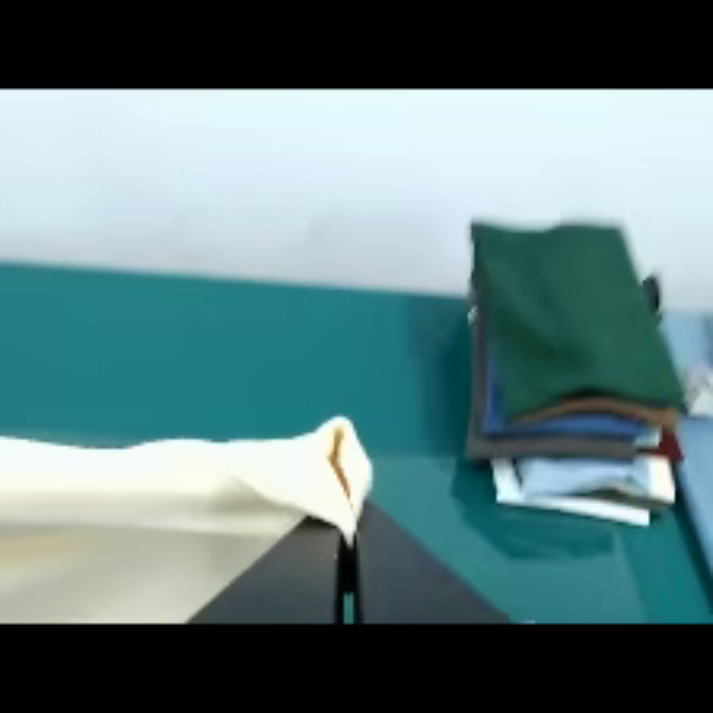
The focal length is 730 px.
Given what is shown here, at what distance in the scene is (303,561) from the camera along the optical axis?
123 mm

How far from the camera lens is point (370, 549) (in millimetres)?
129

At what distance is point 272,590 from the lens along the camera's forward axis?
4.44 inches
